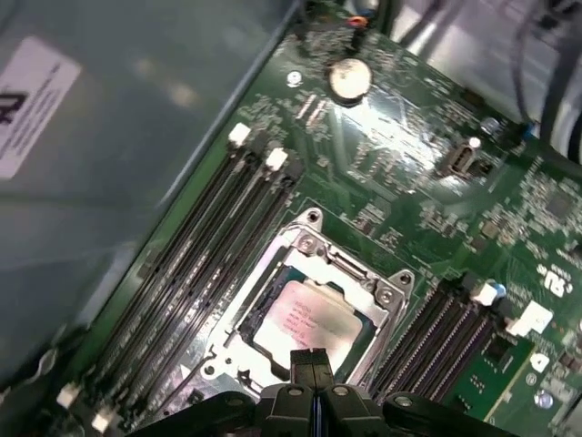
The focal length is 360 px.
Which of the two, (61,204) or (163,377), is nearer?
(61,204)

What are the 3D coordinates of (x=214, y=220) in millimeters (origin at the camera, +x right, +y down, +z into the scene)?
(-37, -1, 180)

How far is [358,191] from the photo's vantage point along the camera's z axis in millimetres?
182

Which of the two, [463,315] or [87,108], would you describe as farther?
[463,315]

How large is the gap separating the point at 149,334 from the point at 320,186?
115 mm

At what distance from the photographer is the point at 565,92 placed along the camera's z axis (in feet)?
0.45

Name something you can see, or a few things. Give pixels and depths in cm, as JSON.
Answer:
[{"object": "cpu cover", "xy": [351, 271], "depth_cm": 17.8}]

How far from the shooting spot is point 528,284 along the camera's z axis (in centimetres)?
18.1

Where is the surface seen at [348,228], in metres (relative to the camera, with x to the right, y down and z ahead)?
(0.030, 0.003, 0.182)

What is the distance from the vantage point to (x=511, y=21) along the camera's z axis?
19.3cm

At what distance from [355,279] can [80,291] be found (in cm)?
12.6

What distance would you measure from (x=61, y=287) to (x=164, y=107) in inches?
3.14

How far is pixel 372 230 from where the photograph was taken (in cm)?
18.2

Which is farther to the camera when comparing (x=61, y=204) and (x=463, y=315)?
(x=463, y=315)

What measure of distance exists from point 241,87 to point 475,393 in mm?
180

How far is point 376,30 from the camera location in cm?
18.1

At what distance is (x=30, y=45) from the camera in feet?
0.22

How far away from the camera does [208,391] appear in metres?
0.18
